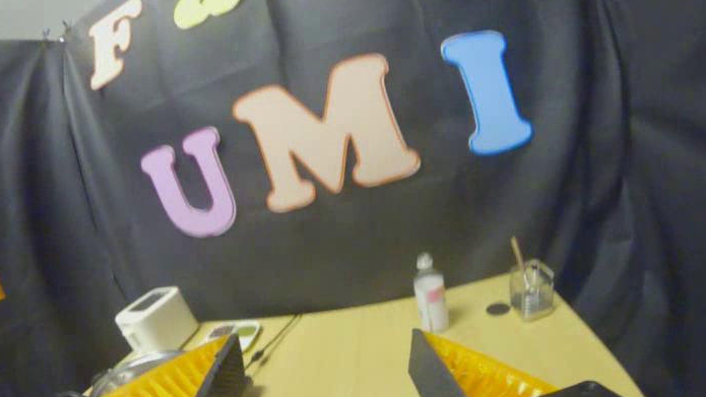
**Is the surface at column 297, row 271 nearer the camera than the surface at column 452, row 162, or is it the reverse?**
The surface at column 452, row 162

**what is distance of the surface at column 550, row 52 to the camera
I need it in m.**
0.587 m

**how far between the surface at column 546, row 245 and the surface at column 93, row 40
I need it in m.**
1.506 m

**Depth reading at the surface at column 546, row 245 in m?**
0.701 m

